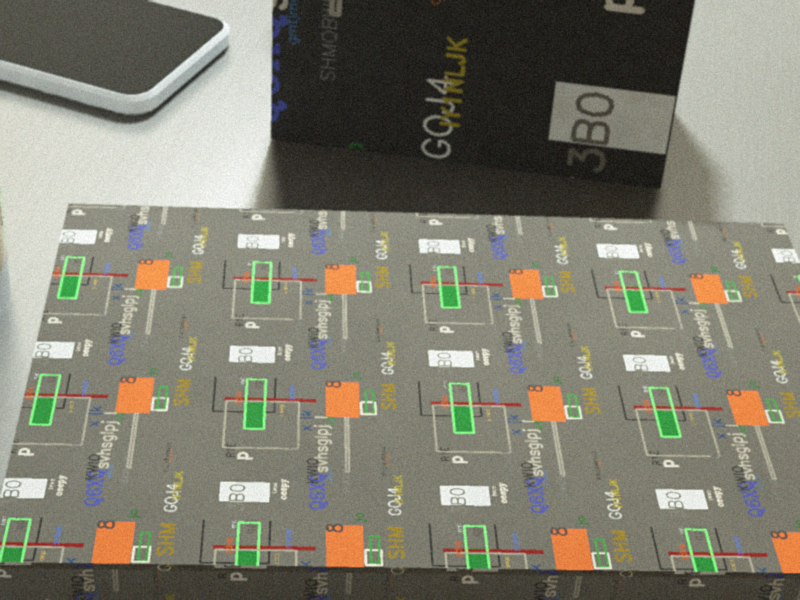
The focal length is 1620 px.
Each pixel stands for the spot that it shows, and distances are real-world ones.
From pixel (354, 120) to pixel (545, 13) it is 8 centimetres.
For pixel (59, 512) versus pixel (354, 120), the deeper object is pixel (354, 120).
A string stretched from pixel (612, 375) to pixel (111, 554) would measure 15 centimetres.
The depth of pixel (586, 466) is 42 centimetres.
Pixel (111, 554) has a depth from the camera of 38 centimetres.
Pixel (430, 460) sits 41 centimetres from the camera.
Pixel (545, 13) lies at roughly 53 centimetres from the camera.
